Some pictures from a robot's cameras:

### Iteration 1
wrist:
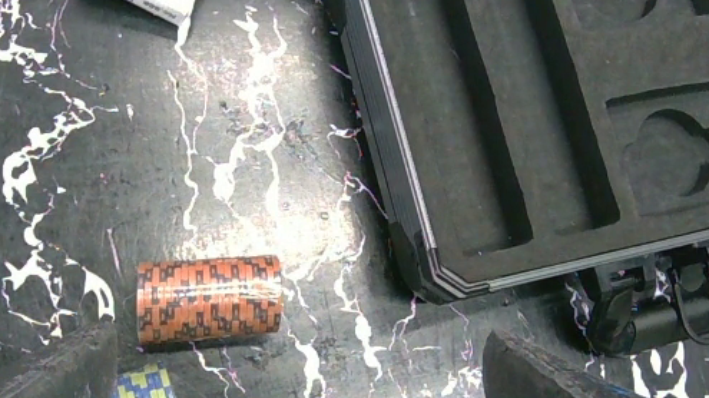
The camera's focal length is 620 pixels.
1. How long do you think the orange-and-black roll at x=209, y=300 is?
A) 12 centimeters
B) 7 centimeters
B

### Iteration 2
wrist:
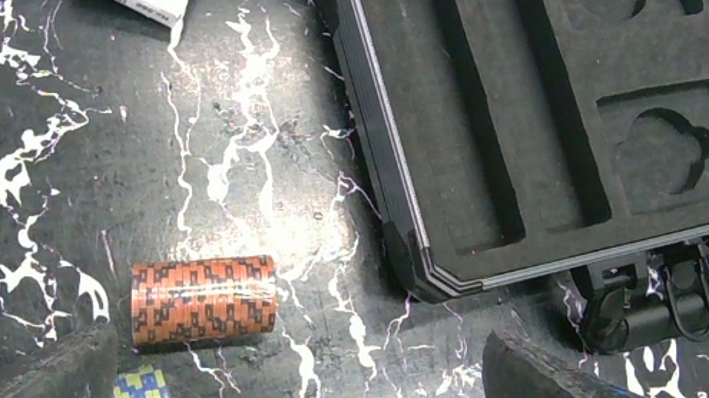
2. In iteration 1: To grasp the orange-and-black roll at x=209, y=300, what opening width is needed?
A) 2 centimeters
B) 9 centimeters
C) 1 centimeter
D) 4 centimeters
D
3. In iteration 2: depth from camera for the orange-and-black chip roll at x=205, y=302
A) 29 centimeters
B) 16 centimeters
A
